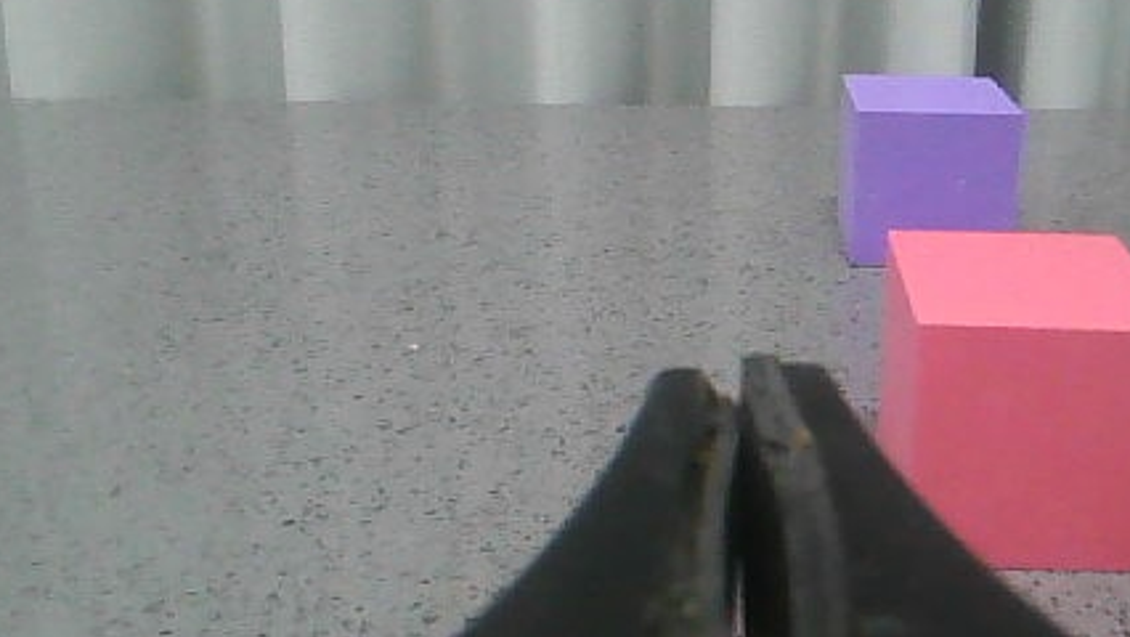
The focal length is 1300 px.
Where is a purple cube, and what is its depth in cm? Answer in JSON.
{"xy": [929, 147], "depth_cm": 47.2}
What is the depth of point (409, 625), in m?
0.28
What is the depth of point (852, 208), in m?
0.48
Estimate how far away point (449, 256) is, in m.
0.49
